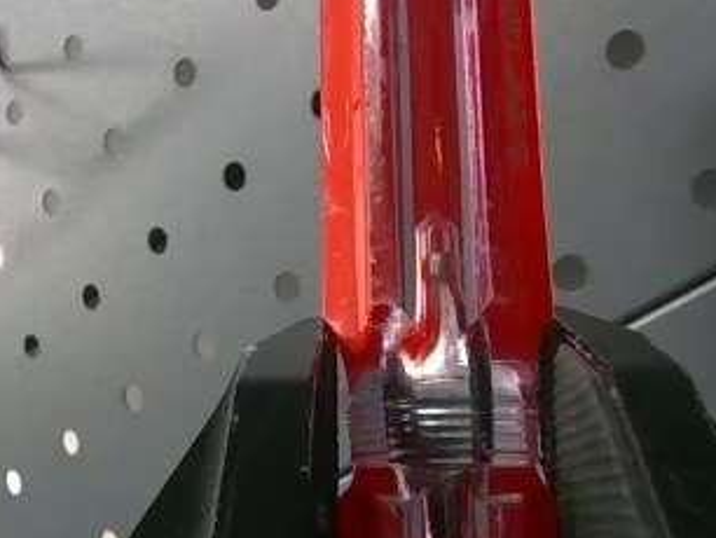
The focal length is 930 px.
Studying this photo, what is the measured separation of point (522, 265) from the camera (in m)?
0.10

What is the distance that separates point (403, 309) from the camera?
0.10 m

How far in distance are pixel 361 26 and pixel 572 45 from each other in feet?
0.18

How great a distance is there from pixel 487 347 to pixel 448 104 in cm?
2.6

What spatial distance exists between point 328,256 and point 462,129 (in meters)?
0.02

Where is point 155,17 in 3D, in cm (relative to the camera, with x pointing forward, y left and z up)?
(19.0, 4.2, 5.2)

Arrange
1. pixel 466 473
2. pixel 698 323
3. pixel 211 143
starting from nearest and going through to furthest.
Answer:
1. pixel 466 473
2. pixel 698 323
3. pixel 211 143

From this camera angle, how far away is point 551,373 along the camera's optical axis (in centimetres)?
9.2

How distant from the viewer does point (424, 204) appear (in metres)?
0.10

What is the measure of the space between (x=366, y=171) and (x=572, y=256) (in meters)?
0.06

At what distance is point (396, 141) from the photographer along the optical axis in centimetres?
9.8

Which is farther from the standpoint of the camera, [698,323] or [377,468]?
[698,323]

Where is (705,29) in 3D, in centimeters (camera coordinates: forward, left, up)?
(13.3, -5.0, 3.5)

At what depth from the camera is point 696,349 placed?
0.14 m

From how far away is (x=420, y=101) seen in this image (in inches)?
3.84

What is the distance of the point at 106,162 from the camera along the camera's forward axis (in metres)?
0.20

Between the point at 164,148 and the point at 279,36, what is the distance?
0.04 meters

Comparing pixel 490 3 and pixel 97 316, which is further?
pixel 97 316

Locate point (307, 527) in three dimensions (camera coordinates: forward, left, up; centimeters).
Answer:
(6.6, 0.4, -1.9)

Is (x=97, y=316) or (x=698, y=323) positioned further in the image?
(x=97, y=316)

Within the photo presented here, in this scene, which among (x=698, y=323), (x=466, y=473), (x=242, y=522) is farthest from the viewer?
(x=698, y=323)

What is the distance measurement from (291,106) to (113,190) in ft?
0.17

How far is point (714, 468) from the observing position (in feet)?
0.23
